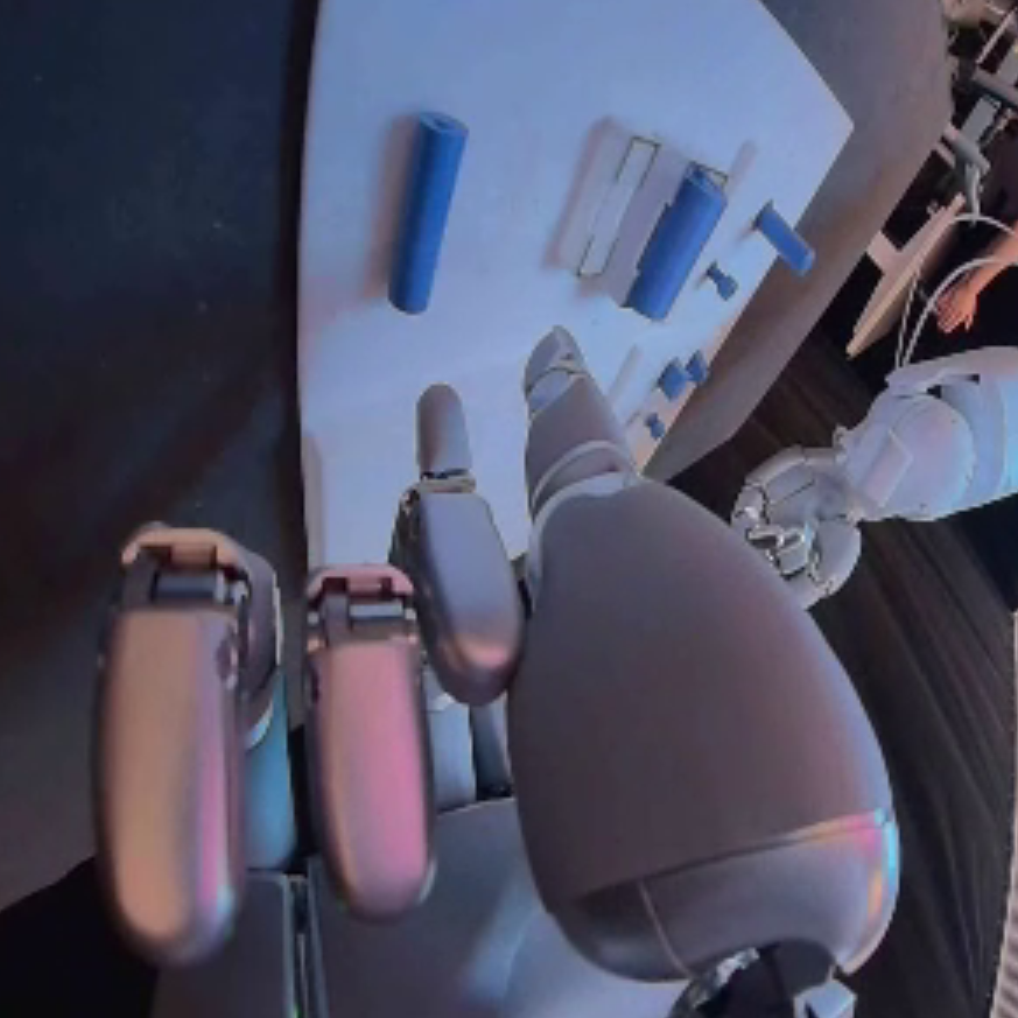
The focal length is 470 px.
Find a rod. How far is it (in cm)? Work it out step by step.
Pixel: (428, 208)
Opposite edges: (407, 313), (443, 117)
Size in the image = sqrt((443 - 407)**2 + (313 - 117)**2) = 199 px
Real size ~ 4.9 cm
Distance = focal length * real size / size in the image = 470 * 4.9 / 199 = 11.6 cm
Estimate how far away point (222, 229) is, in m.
0.098
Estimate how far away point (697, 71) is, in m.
0.160
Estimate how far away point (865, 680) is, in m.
1.156
